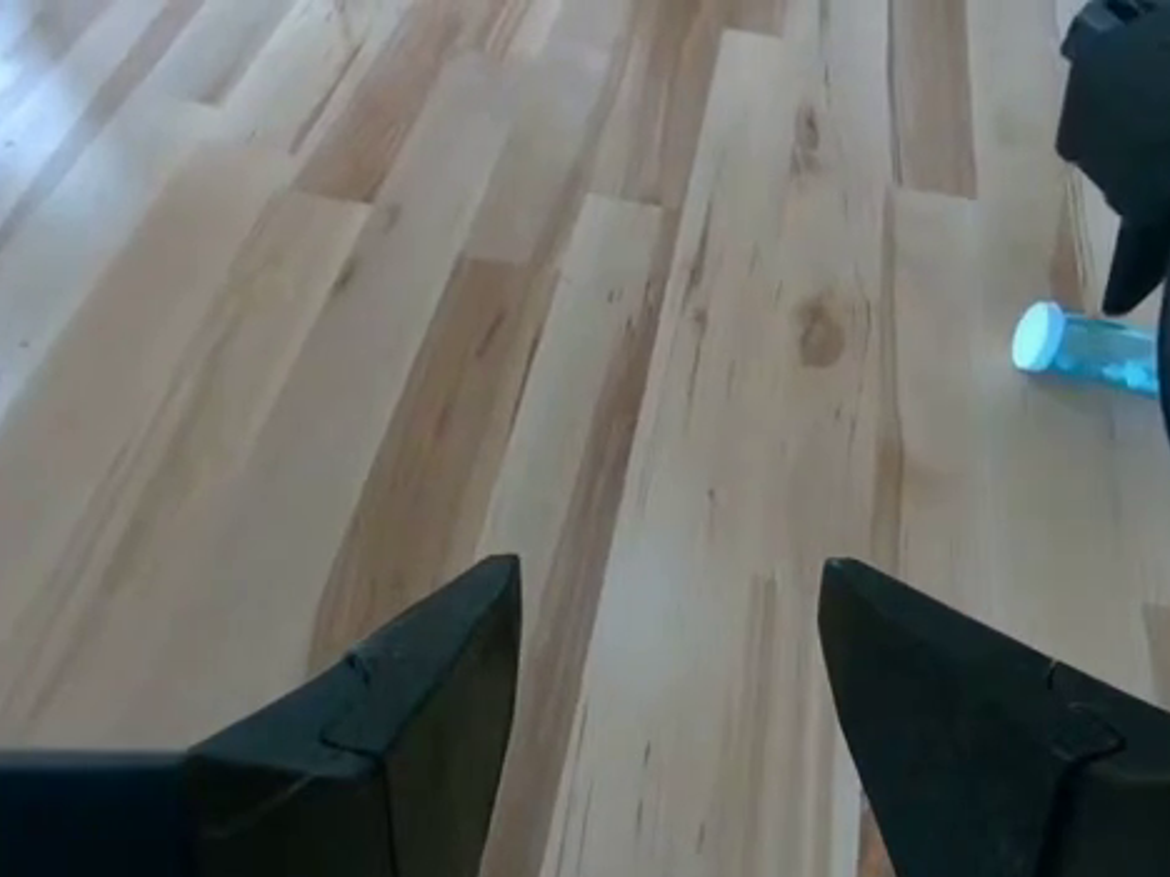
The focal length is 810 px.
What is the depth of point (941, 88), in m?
0.41
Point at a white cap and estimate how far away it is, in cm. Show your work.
Location: (1038, 338)
Endpoints: (1027, 371), (1050, 302)
Apparent span = √((1050 − 1027)² + (371 − 302)²) = 73 px
Physical span ≈ 2.7 cm
Distance = focal length × physical span ÷ apparent span = 810 × 2.7 ÷ 73 = 30.0 cm
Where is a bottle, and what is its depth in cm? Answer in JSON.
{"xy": [1098, 351], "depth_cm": 30.8}
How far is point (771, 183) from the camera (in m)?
0.37
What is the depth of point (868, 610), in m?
0.09
